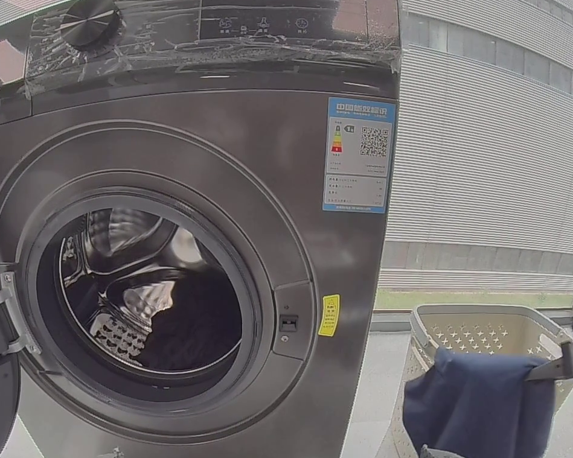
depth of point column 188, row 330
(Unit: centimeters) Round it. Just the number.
58
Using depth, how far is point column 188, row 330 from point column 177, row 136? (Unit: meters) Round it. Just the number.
0.42
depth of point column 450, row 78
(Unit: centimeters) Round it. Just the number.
106
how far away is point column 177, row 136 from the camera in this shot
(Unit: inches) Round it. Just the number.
12
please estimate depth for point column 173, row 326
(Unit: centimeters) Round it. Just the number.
57
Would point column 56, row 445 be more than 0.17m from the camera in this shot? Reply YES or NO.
YES
